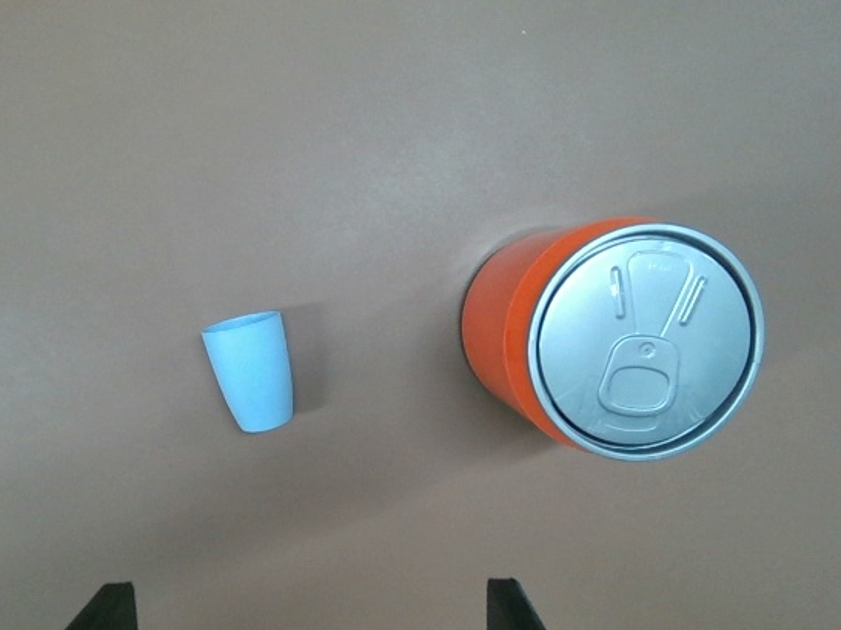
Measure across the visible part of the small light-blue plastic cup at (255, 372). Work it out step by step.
True size ≈ 6.8 cm
Endpoints: (217, 381), (288, 366)
Apparent size = √((288 − 217)² + (381 − 366)²) = 73 px
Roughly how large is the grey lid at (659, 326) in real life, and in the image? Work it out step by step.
True size ≈ 16.7 cm
Endpoints: (559, 427), (733, 254)
Apparent size = √((733 − 559)² + (427 − 254)²) = 245 px
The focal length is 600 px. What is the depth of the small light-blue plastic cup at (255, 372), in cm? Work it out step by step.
Depth = focal length × true size / apparent size = 600 × 6.8 / 73 = 55.9 cm
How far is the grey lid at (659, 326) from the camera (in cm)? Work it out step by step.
Depth = focal length × true size / apparent size = 600 × 16.7 / 245 = 40.9 cm
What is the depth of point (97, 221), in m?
0.59
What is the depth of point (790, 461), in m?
0.63
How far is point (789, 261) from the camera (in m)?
0.59
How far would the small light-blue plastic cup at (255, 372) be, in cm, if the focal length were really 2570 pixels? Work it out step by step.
Depth = focal length × true size / apparent size = 2570 × 6.8 / 73 = 239.4 cm
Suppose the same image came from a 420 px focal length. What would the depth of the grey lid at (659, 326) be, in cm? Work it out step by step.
Depth = focal length × true size / apparent size = 420 × 16.7 / 245 = 28.6 cm
